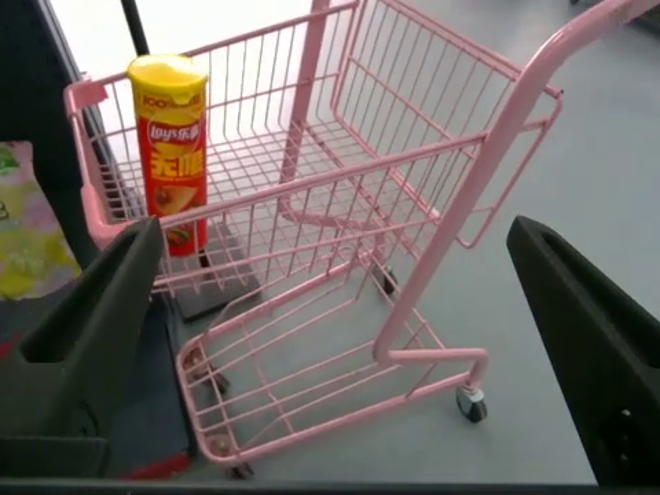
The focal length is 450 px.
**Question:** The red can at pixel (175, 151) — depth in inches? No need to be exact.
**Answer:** It's roughly 17 inches from the lens.

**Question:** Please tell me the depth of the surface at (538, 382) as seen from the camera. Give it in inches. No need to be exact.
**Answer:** Roughly 44 inches.

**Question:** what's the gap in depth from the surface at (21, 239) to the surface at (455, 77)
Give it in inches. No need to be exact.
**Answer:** Roughly 64 inches.

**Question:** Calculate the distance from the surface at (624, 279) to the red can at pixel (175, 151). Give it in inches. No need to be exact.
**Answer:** About 55 inches apart.

